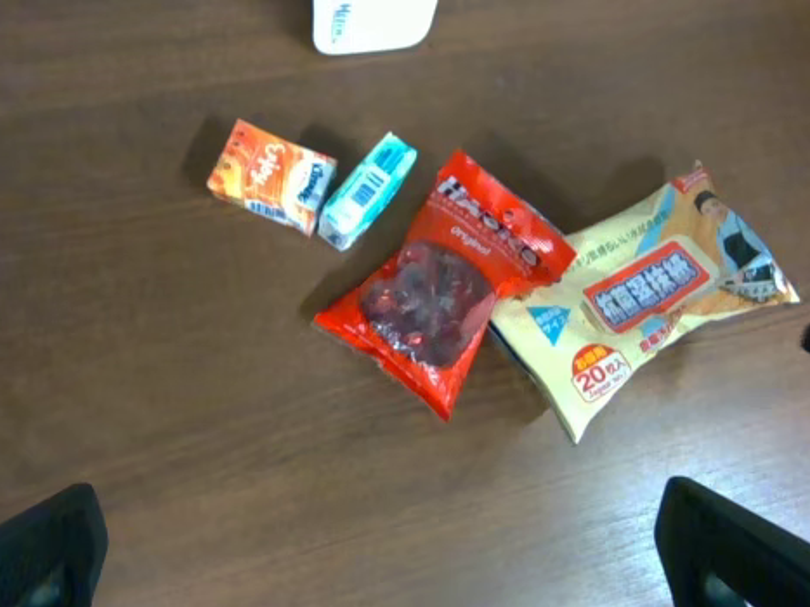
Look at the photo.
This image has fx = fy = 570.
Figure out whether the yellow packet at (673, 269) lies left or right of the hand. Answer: right
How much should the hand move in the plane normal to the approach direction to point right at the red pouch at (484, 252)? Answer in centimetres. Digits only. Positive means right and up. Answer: (6.7, -5.8)
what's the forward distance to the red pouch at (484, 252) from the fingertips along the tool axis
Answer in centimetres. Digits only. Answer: 28.8
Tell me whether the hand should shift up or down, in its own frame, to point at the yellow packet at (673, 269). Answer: down
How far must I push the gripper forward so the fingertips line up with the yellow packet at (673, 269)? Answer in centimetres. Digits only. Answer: 31.3
